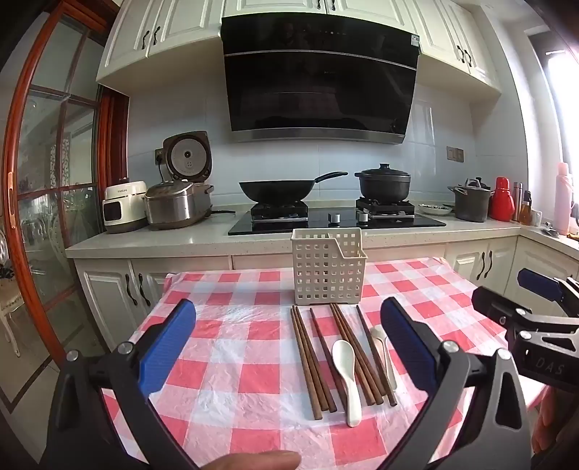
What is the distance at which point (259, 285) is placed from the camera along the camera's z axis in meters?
0.557

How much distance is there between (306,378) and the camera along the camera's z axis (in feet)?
0.873

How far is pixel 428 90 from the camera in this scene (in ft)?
3.373

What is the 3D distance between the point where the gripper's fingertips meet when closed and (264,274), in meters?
0.504

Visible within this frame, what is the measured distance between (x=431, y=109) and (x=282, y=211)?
123.9 cm

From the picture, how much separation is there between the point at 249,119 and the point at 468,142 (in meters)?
1.511

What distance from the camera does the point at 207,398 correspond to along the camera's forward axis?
9.02 inches

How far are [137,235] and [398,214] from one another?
1.085 metres

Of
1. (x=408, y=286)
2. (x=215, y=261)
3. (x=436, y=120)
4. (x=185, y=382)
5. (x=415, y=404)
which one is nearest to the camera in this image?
(x=415, y=404)

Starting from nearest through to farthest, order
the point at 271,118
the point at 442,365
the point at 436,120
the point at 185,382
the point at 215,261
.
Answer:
the point at 442,365
the point at 185,382
the point at 215,261
the point at 271,118
the point at 436,120

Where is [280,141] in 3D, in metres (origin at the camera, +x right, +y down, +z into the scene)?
(-0.043, -0.516, 1.114)

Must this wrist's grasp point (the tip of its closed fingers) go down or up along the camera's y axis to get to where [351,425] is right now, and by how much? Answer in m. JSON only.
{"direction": "down", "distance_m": 0.182}

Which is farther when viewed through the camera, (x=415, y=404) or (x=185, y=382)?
(x=185, y=382)

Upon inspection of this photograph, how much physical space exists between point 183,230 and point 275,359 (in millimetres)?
672

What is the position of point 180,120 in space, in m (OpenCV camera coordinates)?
(-0.623, -0.676, 1.045)

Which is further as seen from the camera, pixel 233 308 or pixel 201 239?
pixel 201 239

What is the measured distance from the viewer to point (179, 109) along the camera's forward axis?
3.362 feet

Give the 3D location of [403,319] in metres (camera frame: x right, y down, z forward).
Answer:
(0.051, 0.036, 0.086)

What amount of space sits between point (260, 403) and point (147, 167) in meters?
1.363

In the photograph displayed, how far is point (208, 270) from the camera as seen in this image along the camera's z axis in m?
0.655

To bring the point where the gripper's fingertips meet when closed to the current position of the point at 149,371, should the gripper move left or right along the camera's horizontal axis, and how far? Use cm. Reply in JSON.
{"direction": "left", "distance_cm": 5.1}

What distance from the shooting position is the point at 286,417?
0.676 ft

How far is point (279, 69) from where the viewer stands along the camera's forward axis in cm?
77.7

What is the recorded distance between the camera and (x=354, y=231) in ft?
1.589

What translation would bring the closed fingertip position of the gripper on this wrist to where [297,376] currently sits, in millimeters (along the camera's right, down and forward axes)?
(13, 162, 144)

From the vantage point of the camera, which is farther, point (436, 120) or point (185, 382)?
point (436, 120)

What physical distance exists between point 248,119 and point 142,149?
0.721 meters
